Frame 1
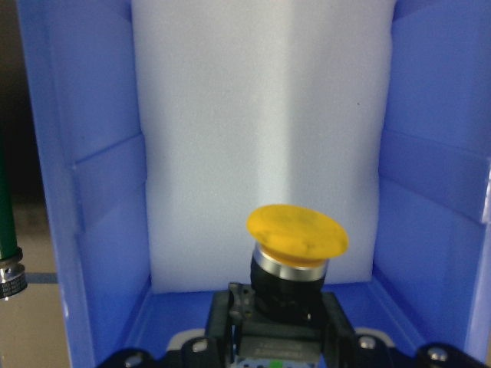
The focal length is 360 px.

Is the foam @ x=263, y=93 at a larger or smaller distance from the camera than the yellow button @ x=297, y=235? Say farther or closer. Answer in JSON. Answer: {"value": "farther"}
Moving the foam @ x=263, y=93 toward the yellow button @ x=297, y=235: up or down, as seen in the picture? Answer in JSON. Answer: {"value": "down"}
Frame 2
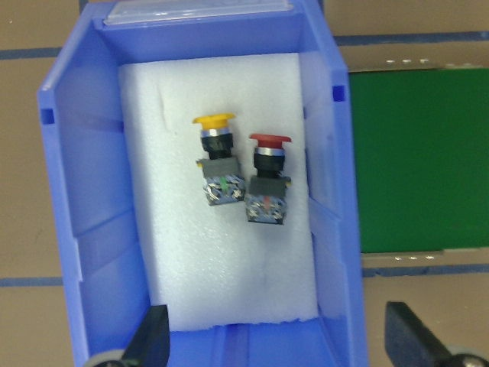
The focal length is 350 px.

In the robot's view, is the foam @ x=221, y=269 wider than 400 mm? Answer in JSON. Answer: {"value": false}
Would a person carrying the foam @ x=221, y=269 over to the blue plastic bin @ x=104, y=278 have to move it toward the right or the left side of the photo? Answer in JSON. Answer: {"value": "left"}
